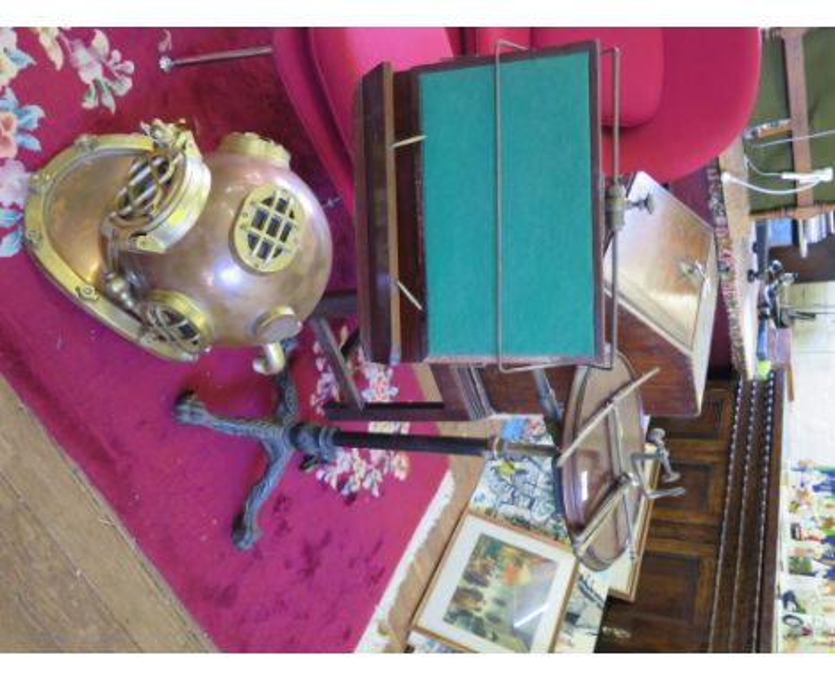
The red upholstered chair seen at <655, 83> appears at a camera distance of 2.07 m.
The depth of the surface at <591, 350> is 1.39 m.
The estimated depth of the surface at <439, 186> from the camera is 1.44 m.
The segment joining the red upholstered chair seen at <655, 83> and the copper diving helmet seen at <182, 240> has a length of 1.01 m.
The front-to-back separation from the surface at <414, 306> back to the cast iron tripod base seen at <304, 443> is 0.45 m.
Relative to the camera, the copper diving helmet seen at <182, 240> sits at a depth of 1.49 m.
